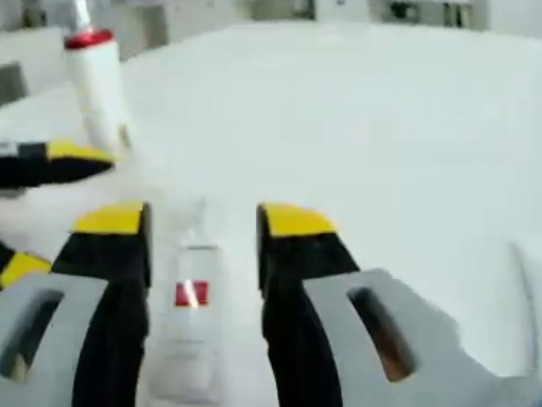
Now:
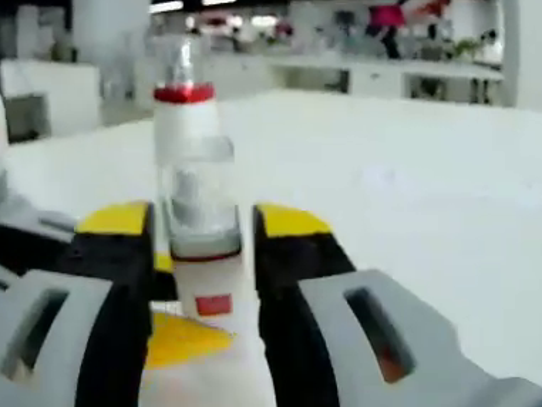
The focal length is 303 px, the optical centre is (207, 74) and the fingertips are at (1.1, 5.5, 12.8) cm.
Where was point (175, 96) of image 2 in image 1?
[80, 42]
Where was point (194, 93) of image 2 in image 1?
[94, 38]
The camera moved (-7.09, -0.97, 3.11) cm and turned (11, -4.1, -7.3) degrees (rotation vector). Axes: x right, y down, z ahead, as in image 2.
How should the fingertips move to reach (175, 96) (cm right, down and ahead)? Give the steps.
Same point in image 1: (80, 42)
Lens distortion: too large to triangulate
Estimated depth ≈ 20.9 cm
Right of the camera = (x - centre x) × depth / focal length = (175 - 207) × 20.9 / 303 = -2.2 cm
Down from the camera = (y - centre y) × depth / focal length = (96 - 74) × 20.9 / 303 = 1.5 cm
From the fingertips = (right, down, depth) - fingertips = (-2.2, 1.5, 20.9) - (1.1, 5.5, 12.8) = (-3.3, -4.0, 8.1) cm
Between the fingers? no
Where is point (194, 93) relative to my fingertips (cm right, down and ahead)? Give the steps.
Same point in image 1: (94, 38)
Lens distortion: too large to triangulate
Estimated depth ≈ 21.0 cm
Right of the camera = (x - centre x) × depth / focal length = (194 - 207) × 21.0 / 303 = -0.9 cm
Down from the camera = (y - centre y) × depth / focal length = (93 - 74) × 21.0 / 303 = 1.3 cm
From the fingertips = (right, down, depth) - fingertips = (-0.9, 1.3, 21.0) - (1.1, 5.5, 12.8) = (-2.0, -4.2, 8.2) cm
Between the fingers? no
